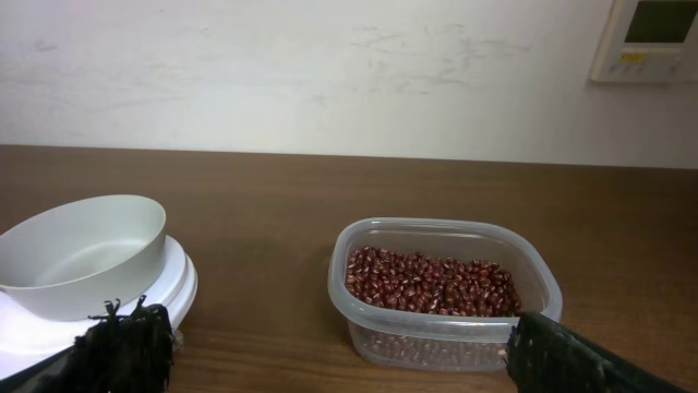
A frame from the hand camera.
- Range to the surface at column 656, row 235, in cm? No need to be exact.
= 43
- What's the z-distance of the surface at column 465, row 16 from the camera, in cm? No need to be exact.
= 51
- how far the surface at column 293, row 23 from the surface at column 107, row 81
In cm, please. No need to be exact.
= 34
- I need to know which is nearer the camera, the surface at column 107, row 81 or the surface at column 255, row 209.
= surface at column 255, row 209
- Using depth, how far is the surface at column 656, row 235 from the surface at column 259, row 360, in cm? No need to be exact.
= 48
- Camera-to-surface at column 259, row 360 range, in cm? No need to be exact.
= 28
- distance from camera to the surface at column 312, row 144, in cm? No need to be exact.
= 63
